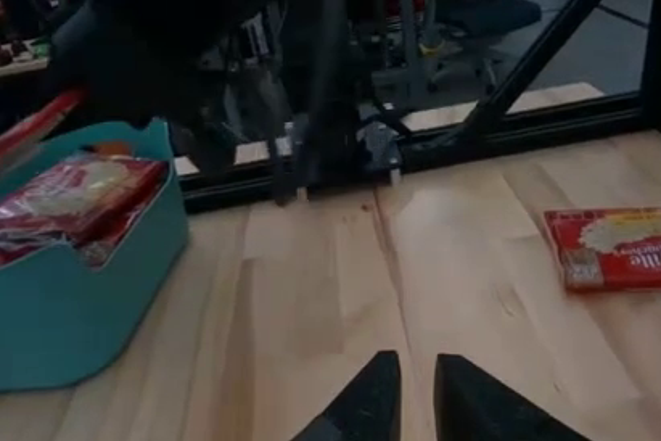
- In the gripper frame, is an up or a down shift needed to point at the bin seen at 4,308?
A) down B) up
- A) down
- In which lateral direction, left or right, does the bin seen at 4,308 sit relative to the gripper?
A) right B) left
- B) left
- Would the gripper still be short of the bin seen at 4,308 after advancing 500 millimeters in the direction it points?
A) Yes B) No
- B) No
